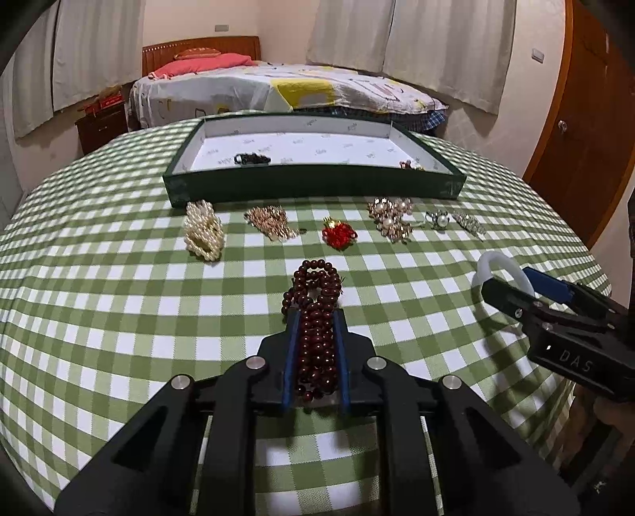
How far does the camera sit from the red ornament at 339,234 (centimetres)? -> 18.3
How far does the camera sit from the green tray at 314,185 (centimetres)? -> 22.0
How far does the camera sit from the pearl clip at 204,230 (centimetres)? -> 16.2
